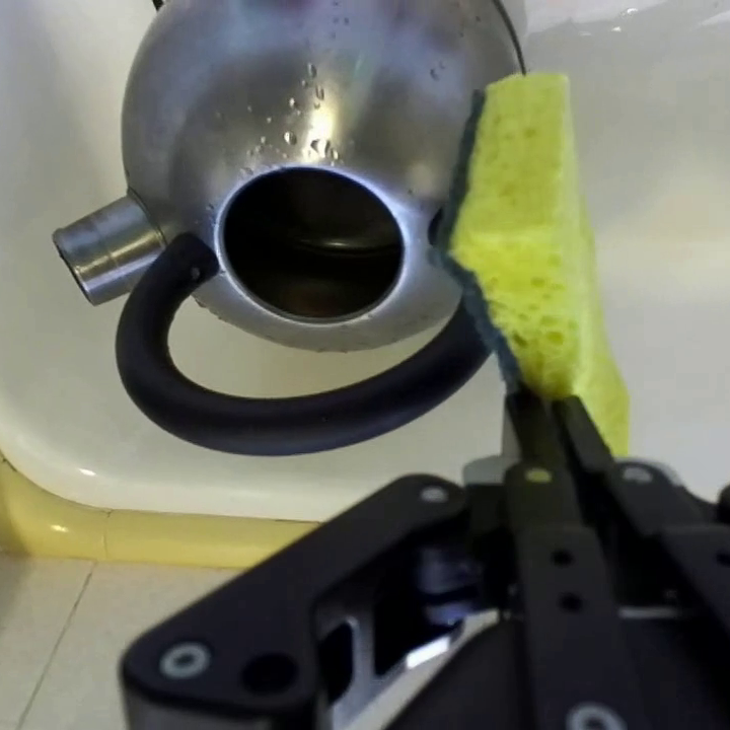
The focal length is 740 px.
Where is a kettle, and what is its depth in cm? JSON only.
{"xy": [299, 97], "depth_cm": 28.1}
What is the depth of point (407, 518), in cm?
11.3
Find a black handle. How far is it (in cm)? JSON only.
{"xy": [259, 427], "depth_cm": 21.2}
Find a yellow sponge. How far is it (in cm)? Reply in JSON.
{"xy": [519, 239], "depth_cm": 13.7}
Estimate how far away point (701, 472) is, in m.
0.36
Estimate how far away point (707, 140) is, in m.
0.38
